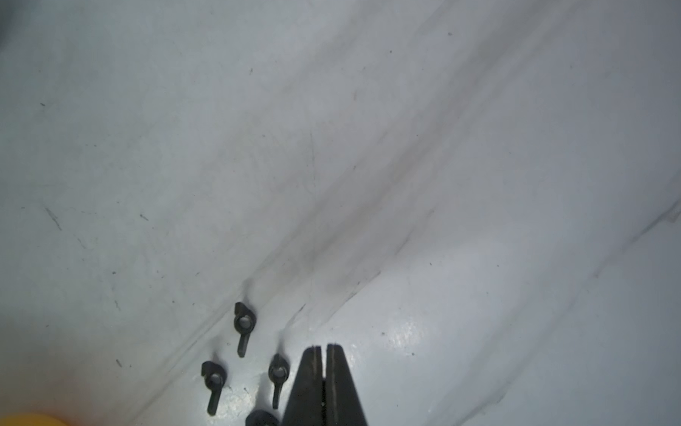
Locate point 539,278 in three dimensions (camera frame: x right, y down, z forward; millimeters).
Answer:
(109, 34, 147)

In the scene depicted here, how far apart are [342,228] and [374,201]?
0.023 meters

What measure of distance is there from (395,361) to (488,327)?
0.055 metres

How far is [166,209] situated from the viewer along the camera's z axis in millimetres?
136

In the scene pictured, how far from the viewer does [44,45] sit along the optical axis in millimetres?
130

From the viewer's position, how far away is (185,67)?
13.4cm

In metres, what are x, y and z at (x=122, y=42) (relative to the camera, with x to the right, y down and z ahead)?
(-0.118, -0.086, 0.132)

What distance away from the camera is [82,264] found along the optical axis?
0.443 ft

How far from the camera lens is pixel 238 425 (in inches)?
5.59

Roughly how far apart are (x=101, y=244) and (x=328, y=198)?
0.130 metres

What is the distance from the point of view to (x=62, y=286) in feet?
0.442

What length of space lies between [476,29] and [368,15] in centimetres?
5.8

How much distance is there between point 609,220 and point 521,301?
61 millimetres

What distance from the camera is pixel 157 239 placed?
0.137 meters

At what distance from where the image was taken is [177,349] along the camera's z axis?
0.139 meters

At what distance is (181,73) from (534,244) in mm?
212

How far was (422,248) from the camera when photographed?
0.469ft

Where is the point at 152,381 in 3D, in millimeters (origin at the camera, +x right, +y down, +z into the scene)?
(-108, 91, 139)
